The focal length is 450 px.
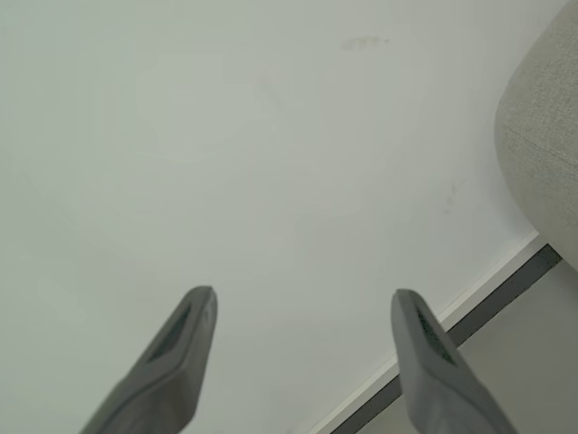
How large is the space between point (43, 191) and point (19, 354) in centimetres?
28.6

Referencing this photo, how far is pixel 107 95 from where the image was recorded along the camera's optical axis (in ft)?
1.755

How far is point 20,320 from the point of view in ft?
2.139

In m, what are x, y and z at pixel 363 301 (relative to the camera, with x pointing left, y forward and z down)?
(-0.114, 0.661, 0.128)

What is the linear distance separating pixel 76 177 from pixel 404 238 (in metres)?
0.437

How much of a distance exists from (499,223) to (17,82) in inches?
24.78

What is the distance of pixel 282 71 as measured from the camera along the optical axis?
53.0 cm

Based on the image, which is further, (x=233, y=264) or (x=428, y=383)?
(x=233, y=264)

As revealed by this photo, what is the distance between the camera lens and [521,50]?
52.6 cm

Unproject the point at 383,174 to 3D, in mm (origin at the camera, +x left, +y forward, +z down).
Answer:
(-122, 583, -55)

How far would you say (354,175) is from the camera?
0.582 m

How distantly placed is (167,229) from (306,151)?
0.212 metres

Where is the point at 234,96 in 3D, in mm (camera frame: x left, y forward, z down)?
(63, 539, -138)

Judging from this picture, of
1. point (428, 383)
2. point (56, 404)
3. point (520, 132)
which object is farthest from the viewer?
point (56, 404)

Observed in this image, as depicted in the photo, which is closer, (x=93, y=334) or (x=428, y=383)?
(x=428, y=383)

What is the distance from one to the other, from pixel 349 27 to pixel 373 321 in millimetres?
411

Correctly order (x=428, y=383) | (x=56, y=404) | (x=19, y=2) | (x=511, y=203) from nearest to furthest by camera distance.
(x=428, y=383)
(x=19, y=2)
(x=511, y=203)
(x=56, y=404)

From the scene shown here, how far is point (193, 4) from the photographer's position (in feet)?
1.645

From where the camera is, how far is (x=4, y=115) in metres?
0.540

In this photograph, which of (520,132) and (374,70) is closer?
(520,132)

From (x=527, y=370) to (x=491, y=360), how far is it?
6.2 centimetres

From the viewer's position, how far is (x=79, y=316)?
653 millimetres

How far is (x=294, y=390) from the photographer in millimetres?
729
